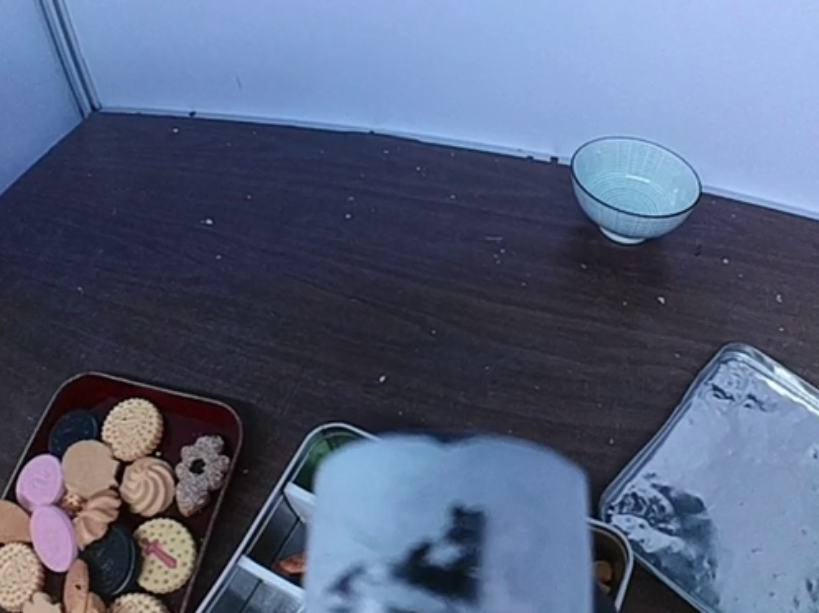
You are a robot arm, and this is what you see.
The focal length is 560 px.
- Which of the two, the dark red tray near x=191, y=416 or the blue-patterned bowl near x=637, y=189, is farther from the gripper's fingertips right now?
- the blue-patterned bowl
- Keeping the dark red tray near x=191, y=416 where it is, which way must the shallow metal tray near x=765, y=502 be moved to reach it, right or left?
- left
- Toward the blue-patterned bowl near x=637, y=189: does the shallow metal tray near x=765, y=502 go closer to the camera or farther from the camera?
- farther
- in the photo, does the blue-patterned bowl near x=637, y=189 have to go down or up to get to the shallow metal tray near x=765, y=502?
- down
